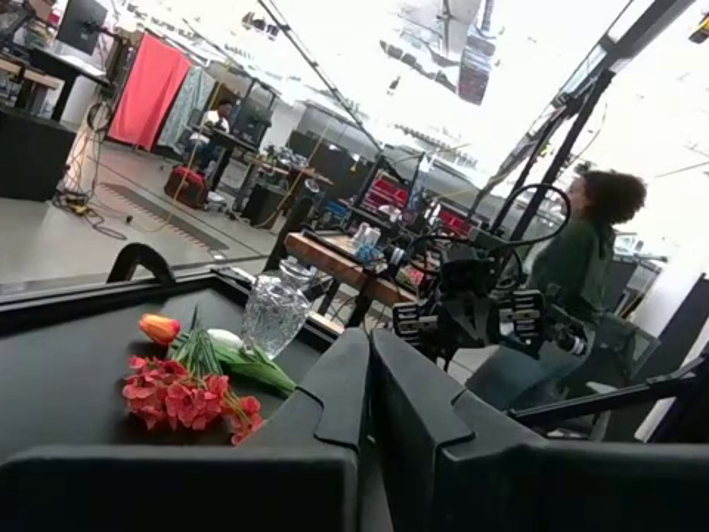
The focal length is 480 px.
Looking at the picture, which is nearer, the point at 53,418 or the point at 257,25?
the point at 53,418

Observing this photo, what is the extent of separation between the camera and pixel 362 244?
89.54 inches

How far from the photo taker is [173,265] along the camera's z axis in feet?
11.181

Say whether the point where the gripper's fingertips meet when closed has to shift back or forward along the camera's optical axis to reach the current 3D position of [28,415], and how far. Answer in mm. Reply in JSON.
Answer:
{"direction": "forward", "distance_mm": 225}

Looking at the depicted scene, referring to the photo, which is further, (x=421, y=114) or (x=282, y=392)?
(x=421, y=114)

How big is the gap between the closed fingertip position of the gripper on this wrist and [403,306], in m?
0.508

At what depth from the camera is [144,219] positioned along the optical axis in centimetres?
414.3

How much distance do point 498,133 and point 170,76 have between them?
3578 millimetres

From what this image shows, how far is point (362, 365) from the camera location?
0.083 metres

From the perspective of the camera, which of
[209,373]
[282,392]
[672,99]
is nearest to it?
[209,373]

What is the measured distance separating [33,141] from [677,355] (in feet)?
16.005

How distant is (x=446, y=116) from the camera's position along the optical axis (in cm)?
530.1

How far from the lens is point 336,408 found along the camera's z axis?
0.067 metres

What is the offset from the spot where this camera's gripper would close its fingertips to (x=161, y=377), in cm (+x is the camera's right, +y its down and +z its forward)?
(-18.2, 8.3, 32.2)

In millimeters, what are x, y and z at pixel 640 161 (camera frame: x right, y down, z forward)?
(2959, -1080, 5111)

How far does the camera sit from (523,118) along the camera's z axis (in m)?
5.244

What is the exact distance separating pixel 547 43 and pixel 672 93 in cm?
112.4

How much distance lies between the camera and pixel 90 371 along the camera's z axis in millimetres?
419

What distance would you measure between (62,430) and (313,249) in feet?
4.988

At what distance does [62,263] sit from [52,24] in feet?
6.699

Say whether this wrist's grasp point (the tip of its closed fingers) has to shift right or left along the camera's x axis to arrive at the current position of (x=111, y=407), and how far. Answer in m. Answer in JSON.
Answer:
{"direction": "left", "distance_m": 0.208}

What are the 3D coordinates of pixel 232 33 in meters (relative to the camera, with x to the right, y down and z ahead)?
(-1.382, -2.630, 5.338)

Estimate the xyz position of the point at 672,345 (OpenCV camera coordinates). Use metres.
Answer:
(2.511, 0.627, 3.891)

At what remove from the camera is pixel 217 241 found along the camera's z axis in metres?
4.567

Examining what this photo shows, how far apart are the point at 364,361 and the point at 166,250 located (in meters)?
3.844

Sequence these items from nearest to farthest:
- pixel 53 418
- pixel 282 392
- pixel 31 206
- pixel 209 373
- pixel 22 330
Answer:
pixel 53 418 → pixel 22 330 → pixel 209 373 → pixel 282 392 → pixel 31 206

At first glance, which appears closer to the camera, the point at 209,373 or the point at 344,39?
the point at 209,373
